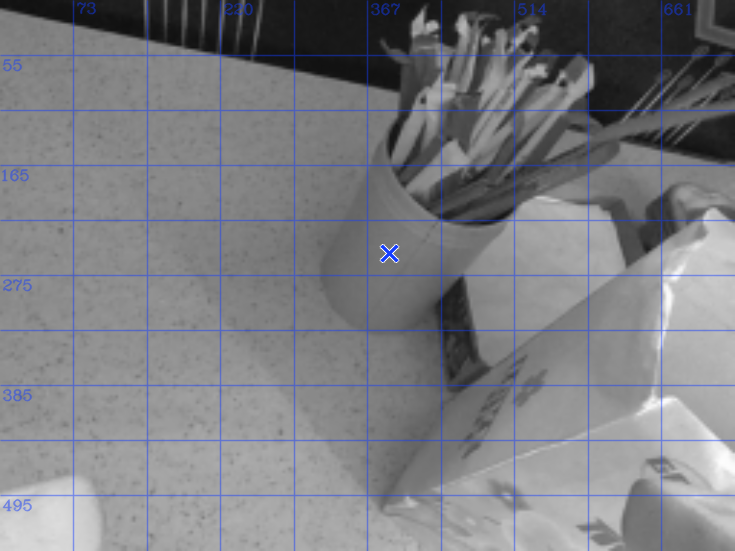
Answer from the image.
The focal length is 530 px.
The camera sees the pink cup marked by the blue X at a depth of 364mm.
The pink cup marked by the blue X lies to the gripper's right.
